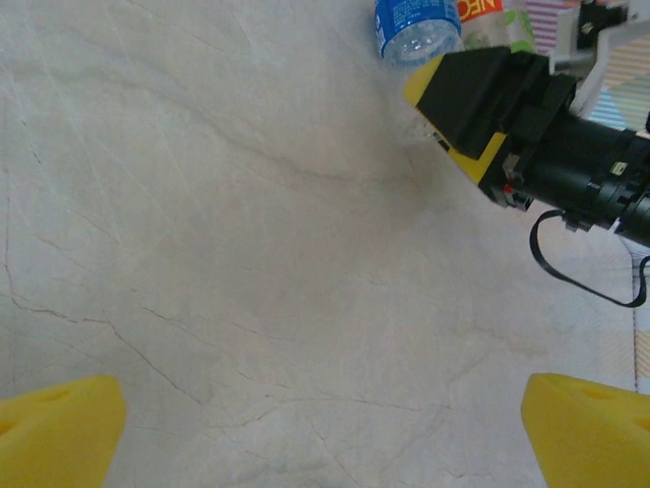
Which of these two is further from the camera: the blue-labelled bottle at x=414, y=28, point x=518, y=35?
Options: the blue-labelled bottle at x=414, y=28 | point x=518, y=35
point x=518, y=35
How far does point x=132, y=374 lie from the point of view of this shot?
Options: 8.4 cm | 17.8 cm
17.8 cm
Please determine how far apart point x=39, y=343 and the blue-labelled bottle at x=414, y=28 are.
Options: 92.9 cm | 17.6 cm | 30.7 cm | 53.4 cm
30.7 cm
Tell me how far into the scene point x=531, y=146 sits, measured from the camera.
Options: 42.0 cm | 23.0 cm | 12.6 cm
23.0 cm
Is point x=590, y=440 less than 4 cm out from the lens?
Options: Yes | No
No
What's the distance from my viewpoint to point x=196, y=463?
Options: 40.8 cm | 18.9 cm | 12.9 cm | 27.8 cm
18.9 cm
